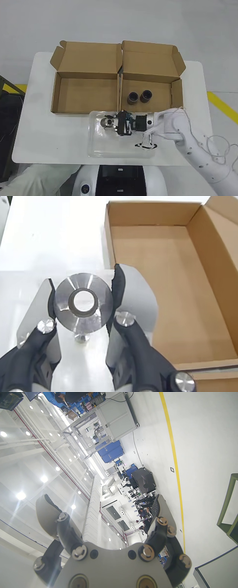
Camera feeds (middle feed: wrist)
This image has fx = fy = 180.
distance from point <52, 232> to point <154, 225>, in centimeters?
25 cm
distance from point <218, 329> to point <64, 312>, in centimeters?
33 cm
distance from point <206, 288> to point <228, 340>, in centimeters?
10 cm
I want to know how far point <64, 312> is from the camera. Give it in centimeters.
11 cm
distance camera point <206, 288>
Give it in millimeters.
390 mm
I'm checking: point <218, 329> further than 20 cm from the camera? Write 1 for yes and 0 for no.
1
